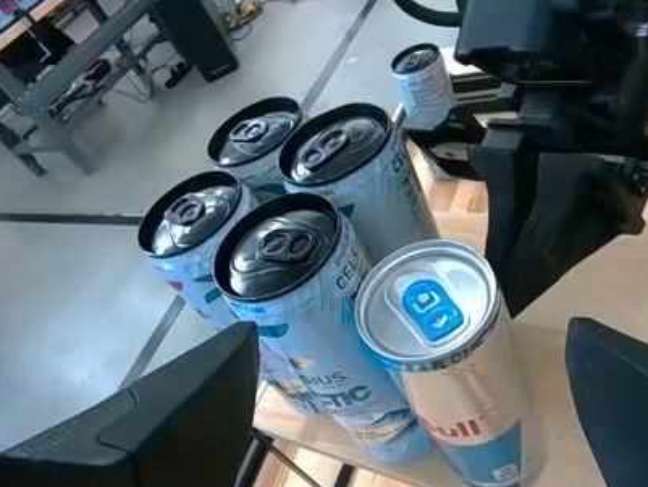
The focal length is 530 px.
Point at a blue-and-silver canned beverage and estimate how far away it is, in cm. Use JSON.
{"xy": [191, 217], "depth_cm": 23.3}
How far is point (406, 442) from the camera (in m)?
0.271
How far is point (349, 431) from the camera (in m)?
0.265
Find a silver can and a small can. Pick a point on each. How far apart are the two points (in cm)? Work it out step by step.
Silver can: at (420, 80), depth: about 55.1 cm
Small can: at (346, 162), depth: about 21.5 cm
Difference in the image plane: about 16.3 cm
Depth difference = 55.1 - 21.5 = 33.6 cm
Straight-line distance = sqrt(difference in the image plane^2 + depth difference^2) = sqrt(16.3^2 + 33.6^2) = 37.3 cm
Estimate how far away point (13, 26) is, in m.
2.756
